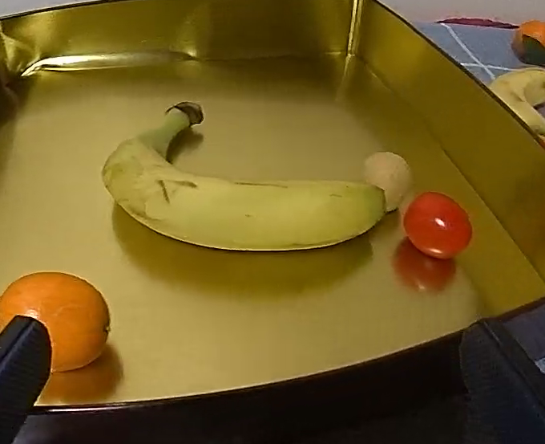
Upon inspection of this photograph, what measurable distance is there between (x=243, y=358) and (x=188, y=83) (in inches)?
8.12

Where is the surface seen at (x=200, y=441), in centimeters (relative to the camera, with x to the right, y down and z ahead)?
(-2.0, 6.4, 13.2)

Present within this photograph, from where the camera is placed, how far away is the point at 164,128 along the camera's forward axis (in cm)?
24.7

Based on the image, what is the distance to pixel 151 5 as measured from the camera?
0.308 metres

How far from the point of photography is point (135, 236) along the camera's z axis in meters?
0.216

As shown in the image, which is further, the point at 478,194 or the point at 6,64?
the point at 6,64

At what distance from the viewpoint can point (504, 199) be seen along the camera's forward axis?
0.231 metres

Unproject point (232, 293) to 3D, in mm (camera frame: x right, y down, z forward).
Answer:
(-16, 29, 198)

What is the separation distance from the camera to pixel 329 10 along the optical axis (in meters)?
0.338

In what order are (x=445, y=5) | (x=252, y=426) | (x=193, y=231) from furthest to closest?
(x=445, y=5)
(x=193, y=231)
(x=252, y=426)

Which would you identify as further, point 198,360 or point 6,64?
point 6,64

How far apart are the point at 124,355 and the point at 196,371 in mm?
28

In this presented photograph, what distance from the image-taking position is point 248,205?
7.67 inches

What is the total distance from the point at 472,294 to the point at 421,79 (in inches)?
5.75

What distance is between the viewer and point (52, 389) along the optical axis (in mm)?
158

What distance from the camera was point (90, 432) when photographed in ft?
0.371

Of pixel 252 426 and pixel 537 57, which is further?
pixel 537 57

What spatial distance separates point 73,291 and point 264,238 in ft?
0.258

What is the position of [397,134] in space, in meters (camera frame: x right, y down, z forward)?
(0.076, -0.052, 0.291)

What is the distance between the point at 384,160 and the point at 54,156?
0.176 m

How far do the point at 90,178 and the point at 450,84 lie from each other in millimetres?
204

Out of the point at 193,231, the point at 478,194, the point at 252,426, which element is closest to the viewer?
the point at 252,426

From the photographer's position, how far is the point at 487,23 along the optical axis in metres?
0.470
